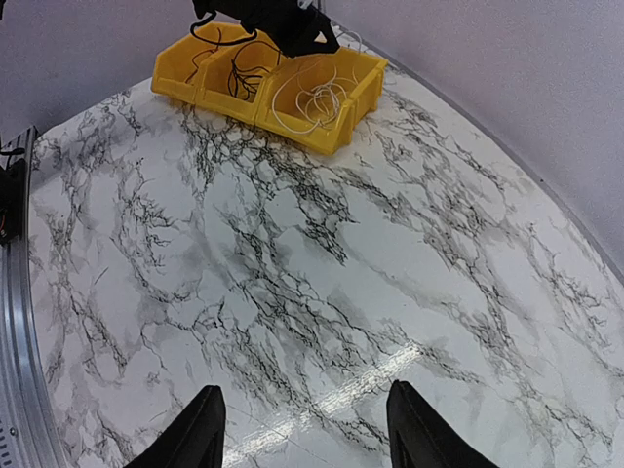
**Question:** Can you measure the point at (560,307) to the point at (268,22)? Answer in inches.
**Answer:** Around 18.9 inches.

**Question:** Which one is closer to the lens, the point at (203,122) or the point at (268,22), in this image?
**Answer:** The point at (268,22).

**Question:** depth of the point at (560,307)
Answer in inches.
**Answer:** Around 12.4 inches.

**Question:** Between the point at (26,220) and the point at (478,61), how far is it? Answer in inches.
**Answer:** Around 30.3 inches.

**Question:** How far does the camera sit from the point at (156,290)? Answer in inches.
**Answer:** Around 13.8 inches.

